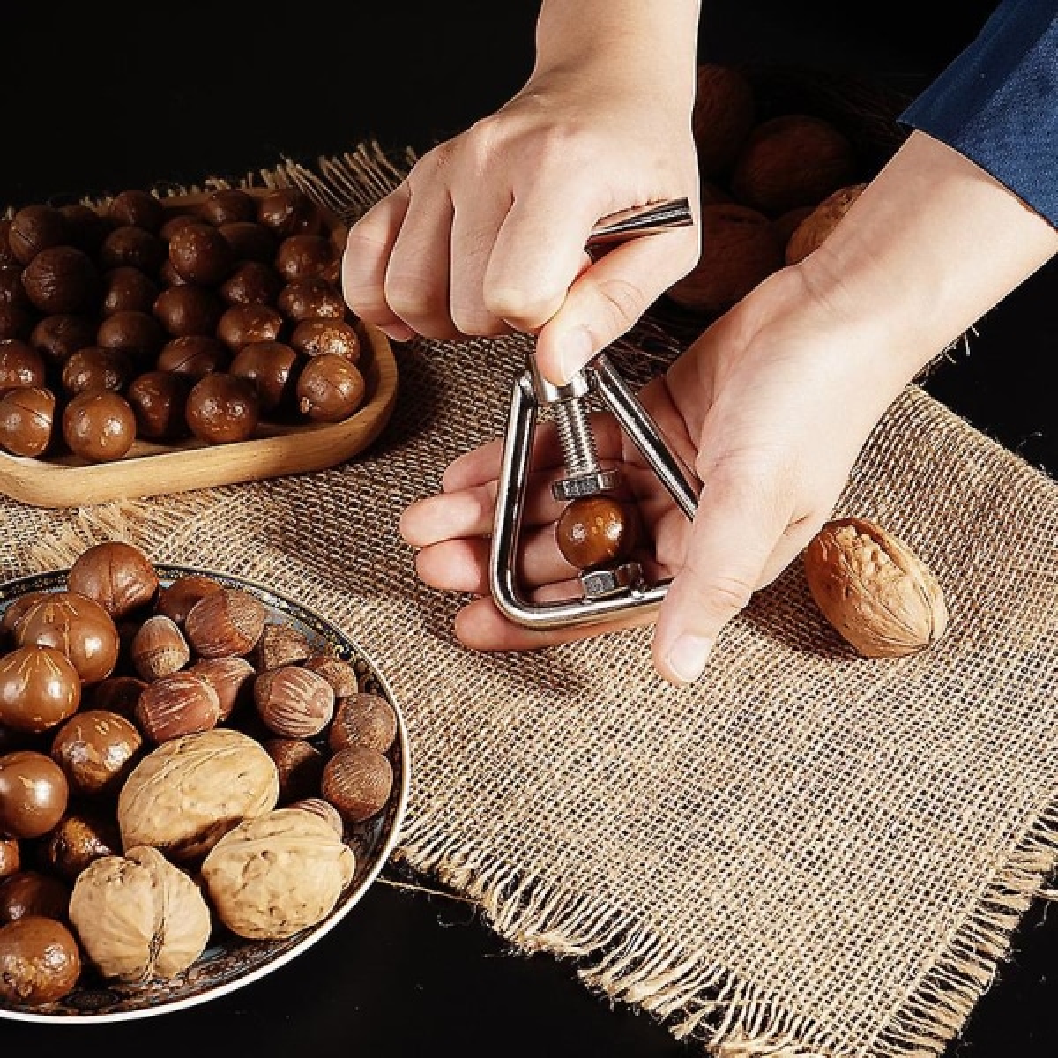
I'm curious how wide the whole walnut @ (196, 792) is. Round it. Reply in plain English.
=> Something like 3 centimeters.
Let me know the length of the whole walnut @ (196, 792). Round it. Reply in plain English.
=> 4 centimeters, roughly.
